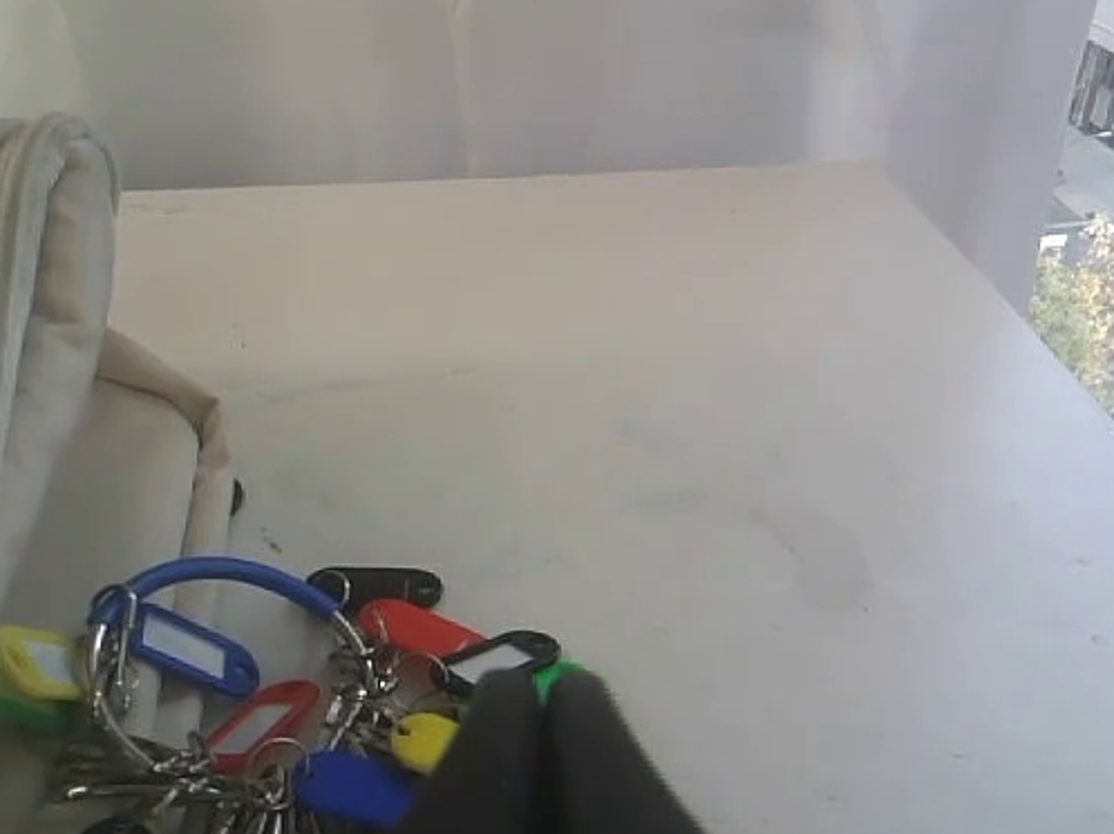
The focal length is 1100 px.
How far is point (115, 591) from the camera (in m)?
0.327
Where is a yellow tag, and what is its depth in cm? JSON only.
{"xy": [421, 738], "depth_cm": 31.1}
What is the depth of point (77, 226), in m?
0.279
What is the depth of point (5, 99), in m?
0.735
